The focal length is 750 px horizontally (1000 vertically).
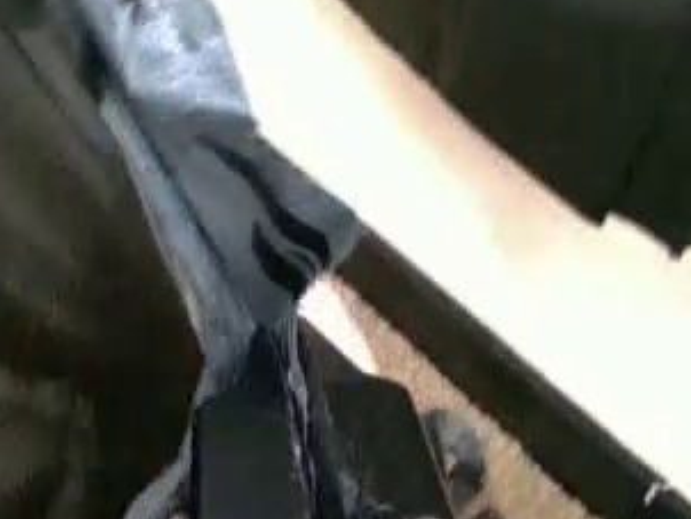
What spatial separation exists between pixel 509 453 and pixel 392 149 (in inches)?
6.86

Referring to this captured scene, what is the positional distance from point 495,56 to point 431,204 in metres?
0.182

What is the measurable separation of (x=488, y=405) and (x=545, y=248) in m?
0.108

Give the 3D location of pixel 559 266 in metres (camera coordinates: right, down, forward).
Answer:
(0.122, 0.004, 0.463)

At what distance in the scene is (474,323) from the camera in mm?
524

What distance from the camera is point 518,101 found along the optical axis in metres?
0.337

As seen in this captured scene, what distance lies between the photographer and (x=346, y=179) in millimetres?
561

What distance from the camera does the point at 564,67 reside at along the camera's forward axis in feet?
1.036

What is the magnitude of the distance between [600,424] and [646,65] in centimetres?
23.7

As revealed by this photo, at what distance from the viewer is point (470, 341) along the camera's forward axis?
1.744ft

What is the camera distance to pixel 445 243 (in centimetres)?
51.7

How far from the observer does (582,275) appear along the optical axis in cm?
45.5

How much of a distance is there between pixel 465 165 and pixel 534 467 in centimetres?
16.4

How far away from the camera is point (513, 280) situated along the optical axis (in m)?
0.489

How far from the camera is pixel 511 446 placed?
528 millimetres

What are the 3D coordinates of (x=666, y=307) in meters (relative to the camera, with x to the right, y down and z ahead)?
(0.166, 0.021, 0.427)

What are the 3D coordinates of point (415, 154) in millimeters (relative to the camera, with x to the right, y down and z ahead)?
(43, -50, 508)

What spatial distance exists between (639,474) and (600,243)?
0.384 feet
